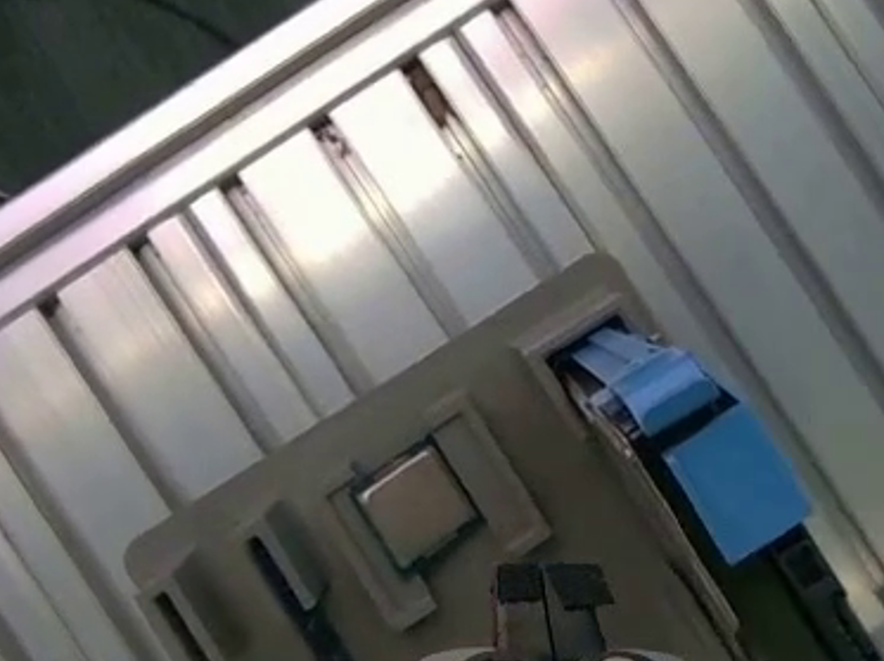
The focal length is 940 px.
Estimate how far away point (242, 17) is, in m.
1.192
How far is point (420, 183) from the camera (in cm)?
34.8
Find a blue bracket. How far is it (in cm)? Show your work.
Position in the image: (712, 441)
Opposite edges: (662, 457), (734, 395)
Apparent size = √((734 − 662)² + (457 − 395)²) = 95 px
True size ≈ 2.0 cm
Depth = focal length × true size ÷ apparent size = 940 × 2.0 ÷ 95 = 19.8 cm
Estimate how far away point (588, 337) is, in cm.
30.5
